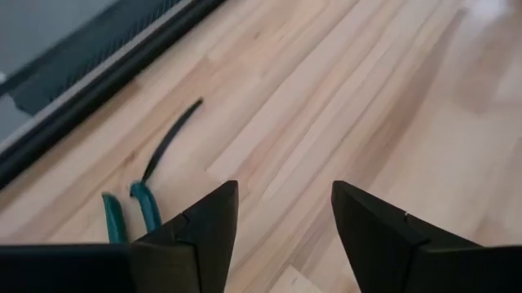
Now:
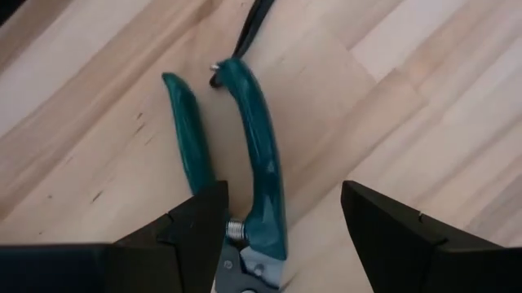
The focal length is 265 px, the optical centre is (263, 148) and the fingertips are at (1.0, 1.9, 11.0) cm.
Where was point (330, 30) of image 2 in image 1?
[195, 161]
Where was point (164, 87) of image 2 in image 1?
[102, 200]
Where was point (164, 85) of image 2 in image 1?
[102, 199]
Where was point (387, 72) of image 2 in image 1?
[227, 177]
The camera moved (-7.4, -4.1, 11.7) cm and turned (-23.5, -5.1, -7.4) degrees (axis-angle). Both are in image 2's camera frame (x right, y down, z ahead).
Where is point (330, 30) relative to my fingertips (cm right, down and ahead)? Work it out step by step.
Same point in image 1: (195, 161)
Lens distortion: small
Corrected for the turn = (195, 161) rotated by (23.5, 5.1, 7.4) degrees = (222, 41)
Parallax in x = 222 − 330 = -108 px
Pixels from centre = 222 − 263 = -41 px
Depth = (focal length × move right − pixels from centre × move ahead) ÷ parallax = (265 × (-7.4) − (-41) × 11.7) ÷ (-108) = (-1961 − (-479.7)) ÷ (-108) = -1481.3 ÷ (-108) = 13.7 cm
Right of the camera = (x − centre x) × depth ÷ focal length = (330 − 263) × 13.7 ÷ 265 = 3.5 cm
Down from the camera = (y − centre y) × depth ÷ focal length = (30 − 148) × 13.7 ÷ 265 = -6.1 cm
From the fingertips = (right, down, depth) − fingertips = (3.5, -6.1, 13.7) − (1.0, 1.9, 11.0) = (2.5, -8.0, 2.7) cm
Would closing now pinch that exact spot? no
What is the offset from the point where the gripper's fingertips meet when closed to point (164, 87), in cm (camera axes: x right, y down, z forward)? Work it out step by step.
Same point in image 1: (102, 200)
Lens distortion: small, but the point shifts too little to triangulate reliably
Depth by eye ≈ 13.7 cm
Right of the camera = (x − centre x) × depth ÷ focal length = (164 − 263) × 13.7 ÷ 265 = -5.1 cm
Down from the camera = (y − centre y) × depth ÷ focal length = (87 − 148) × 13.7 ÷ 265 = -3.2 cm
From the fingertips = (right, down, depth) − fingertips = (-5.1, -3.2, 13.7) − (1.0, 1.9, 11.0) = (-6.1, -5.1, 2.7) cm
Would closing now pinch that exact spot? no
